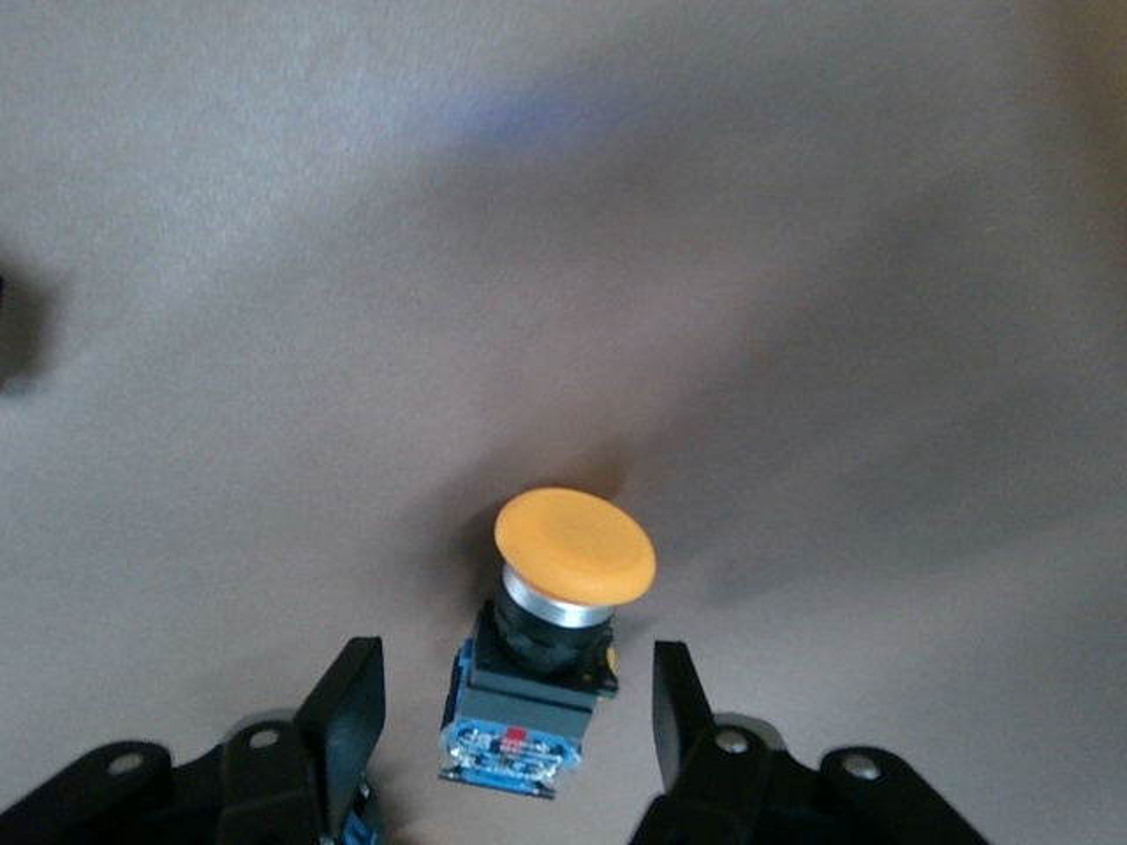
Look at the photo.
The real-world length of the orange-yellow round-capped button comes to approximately 38mm.
